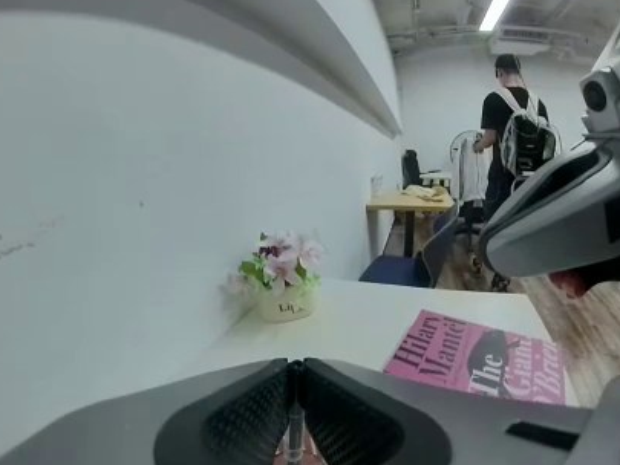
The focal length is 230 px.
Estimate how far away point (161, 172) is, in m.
0.333
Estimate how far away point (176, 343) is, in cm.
35.6
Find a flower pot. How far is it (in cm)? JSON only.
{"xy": [294, 302], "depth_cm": 45.0}
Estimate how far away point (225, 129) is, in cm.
45.1
